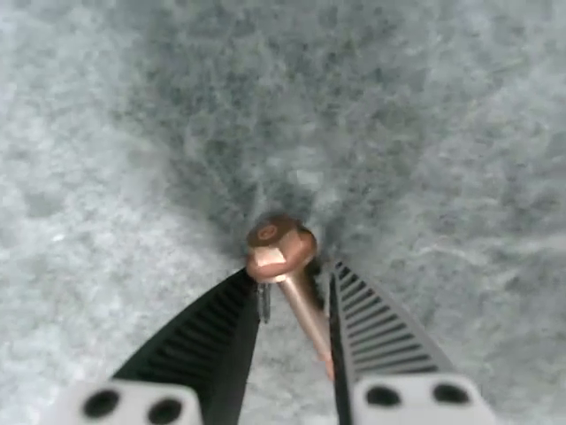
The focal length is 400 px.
Estimate the distance that separates point [293, 224] and the copper bolt at [281, 248]. -> ~8 mm
What's the depth of point [293, 224] in this frame? -> ~111 mm
What's the distance to the copper bolt at [281, 248] from the camera position? -> ~107 mm
In three-dimensional space, how far apart are point [321, 220] and point [315, 252]? -> ~9 mm
the depth at point [315, 252]? -> ~111 mm
How far away does point [321, 220] sit from the point where this was shot? -> ~112 mm
How far back from the lens is point [244, 174]? -> ~107 mm
